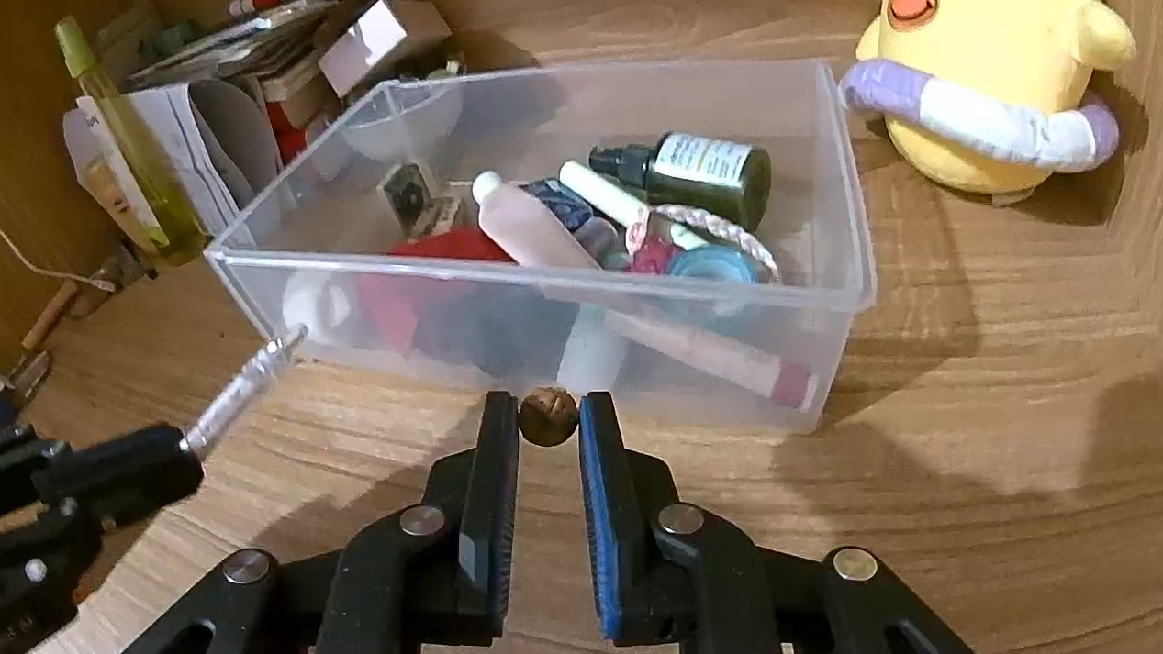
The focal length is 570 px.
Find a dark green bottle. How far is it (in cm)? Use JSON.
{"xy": [721, 177], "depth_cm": 24.3}
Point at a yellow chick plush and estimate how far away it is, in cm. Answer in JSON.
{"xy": [991, 28], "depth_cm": 17.2}
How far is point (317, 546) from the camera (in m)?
0.19
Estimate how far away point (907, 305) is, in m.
0.21
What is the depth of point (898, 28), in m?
0.23
